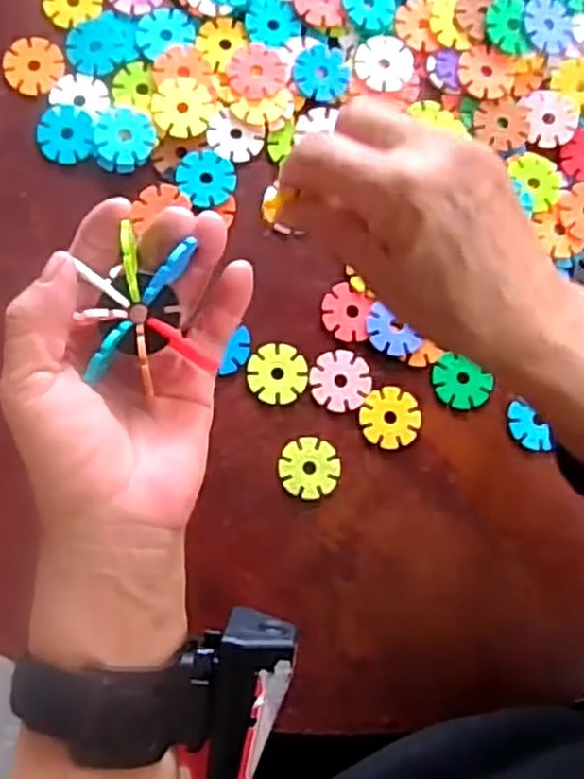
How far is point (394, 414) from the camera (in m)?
0.393
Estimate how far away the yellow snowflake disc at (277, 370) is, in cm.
39.3
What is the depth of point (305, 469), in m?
0.386
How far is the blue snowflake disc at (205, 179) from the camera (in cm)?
40.3
